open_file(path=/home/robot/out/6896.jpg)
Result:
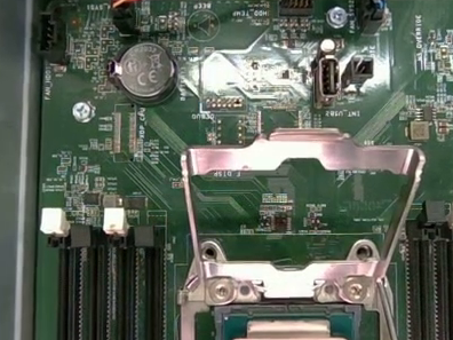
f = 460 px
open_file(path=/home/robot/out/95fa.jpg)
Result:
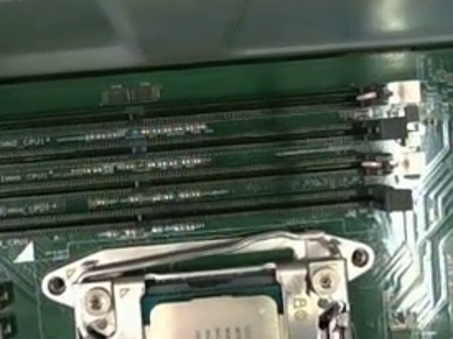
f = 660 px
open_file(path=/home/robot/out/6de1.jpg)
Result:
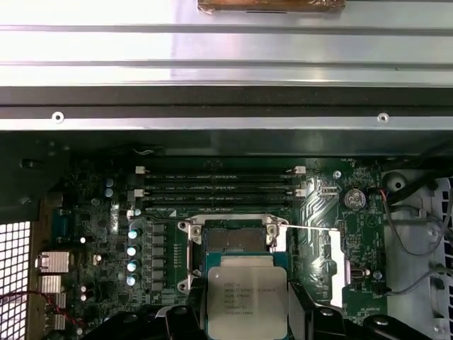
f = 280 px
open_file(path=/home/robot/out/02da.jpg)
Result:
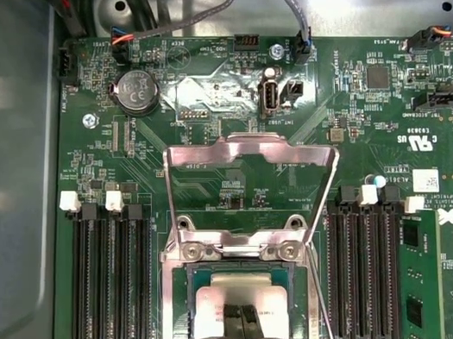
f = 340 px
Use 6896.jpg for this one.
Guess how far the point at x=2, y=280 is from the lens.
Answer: 151 mm
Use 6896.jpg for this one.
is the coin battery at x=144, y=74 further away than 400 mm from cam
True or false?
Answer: false
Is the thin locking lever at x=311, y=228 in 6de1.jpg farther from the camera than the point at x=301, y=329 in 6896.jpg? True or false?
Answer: true
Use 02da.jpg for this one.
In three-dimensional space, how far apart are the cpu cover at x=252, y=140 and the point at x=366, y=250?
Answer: 92 mm
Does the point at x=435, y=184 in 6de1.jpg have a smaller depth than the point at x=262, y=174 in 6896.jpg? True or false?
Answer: false
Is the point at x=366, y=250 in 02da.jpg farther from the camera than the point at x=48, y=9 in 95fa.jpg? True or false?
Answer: true
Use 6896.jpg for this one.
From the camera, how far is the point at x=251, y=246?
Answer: 164 mm
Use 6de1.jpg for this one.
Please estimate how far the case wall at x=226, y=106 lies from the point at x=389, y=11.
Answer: 299 mm
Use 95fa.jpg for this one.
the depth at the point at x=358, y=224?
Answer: 207 mm
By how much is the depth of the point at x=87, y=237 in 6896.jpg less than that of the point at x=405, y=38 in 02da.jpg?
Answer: 32 mm
